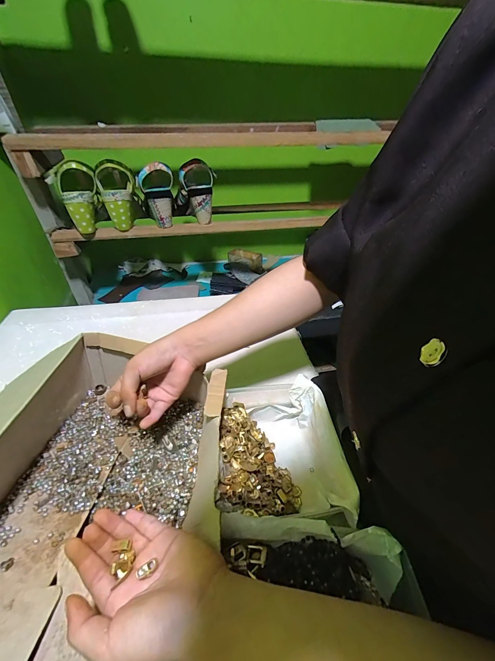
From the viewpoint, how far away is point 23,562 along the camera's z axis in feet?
0.876

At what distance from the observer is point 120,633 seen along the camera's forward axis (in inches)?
6.98

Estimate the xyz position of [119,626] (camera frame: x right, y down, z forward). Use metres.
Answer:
(-0.082, 0.189, 0.180)

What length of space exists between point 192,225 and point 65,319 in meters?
0.363

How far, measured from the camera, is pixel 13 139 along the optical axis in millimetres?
517

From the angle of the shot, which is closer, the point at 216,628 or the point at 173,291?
the point at 216,628

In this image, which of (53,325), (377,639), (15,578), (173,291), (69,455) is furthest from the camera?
(173,291)

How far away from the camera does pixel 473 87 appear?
162mm

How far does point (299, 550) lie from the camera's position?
10.14 inches

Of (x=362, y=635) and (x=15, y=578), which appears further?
(x=15, y=578)

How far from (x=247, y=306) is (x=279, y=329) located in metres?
0.053

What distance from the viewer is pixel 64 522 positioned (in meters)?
0.298

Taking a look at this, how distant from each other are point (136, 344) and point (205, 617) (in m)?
0.304

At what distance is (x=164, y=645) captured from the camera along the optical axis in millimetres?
170

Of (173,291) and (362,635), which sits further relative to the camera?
(173,291)

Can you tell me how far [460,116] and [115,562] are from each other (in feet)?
1.306

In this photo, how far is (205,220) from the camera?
2.334 feet

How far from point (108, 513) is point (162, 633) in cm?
10.1

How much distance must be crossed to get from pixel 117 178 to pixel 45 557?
0.794m

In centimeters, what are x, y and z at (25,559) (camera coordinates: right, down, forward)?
(-21.2, 21.8, 26.9)

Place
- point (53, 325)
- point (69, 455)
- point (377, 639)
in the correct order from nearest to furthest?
point (377, 639) → point (69, 455) → point (53, 325)

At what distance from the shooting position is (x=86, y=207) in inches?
24.11

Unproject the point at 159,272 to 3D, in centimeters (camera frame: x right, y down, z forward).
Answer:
(-31.7, -20.6, 100.9)
